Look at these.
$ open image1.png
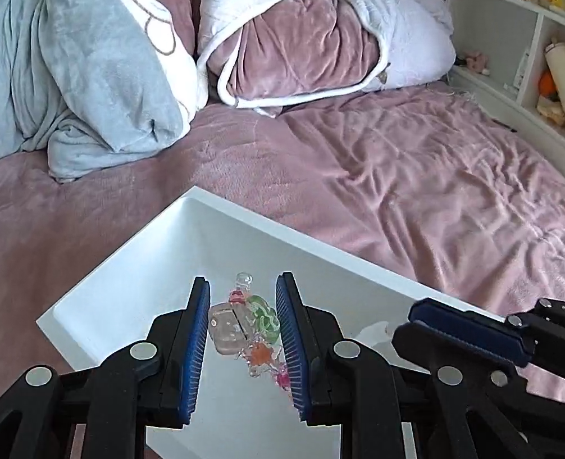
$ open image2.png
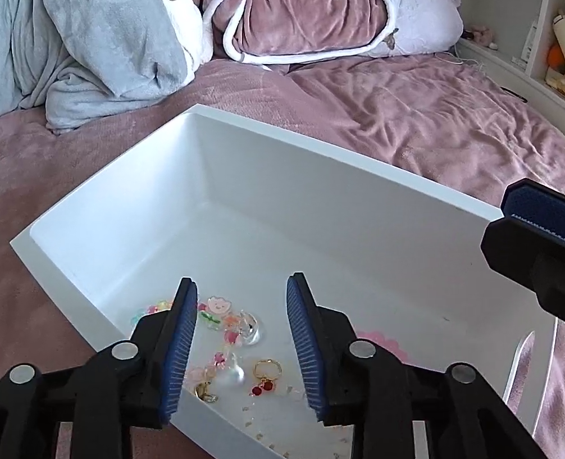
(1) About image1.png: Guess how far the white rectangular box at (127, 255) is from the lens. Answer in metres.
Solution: 0.258 meters
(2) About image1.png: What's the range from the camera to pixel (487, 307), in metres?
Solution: 0.380 meters
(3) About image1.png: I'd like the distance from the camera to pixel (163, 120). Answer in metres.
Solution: 0.477 meters
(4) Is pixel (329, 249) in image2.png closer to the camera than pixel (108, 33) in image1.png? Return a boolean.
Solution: true
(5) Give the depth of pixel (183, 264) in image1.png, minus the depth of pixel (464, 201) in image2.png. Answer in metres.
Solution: 0.148 meters
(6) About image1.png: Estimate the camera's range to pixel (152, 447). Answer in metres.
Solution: 0.154 meters
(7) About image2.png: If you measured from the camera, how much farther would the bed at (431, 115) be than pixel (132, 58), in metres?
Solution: 0.181 meters
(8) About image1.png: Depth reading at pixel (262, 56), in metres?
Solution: 0.614 meters
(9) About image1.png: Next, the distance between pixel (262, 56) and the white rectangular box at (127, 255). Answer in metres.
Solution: 0.513 meters
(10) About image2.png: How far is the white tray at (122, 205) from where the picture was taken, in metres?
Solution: 0.237 meters
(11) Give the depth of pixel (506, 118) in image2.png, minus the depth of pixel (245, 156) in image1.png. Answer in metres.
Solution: 0.132 meters
